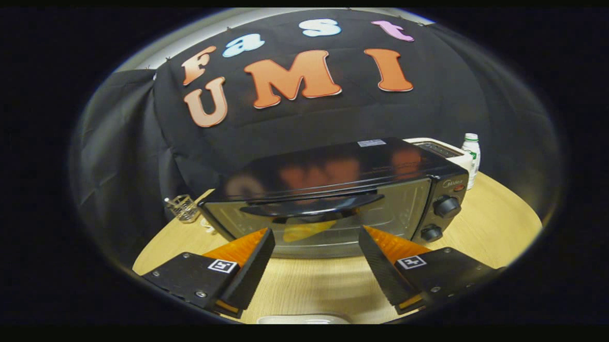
I'm trying to figure out if the surface at x=240, y=73 or the surface at x=361, y=193 is closer to the camera. Which?
surface at x=361, y=193

What is the distance between the camera and the surface at x=241, y=64 (mm)? No need to be exact.
551

Is the camera closer to the surface at x=331, y=50 than to the surface at x=369, y=235?
Nope.

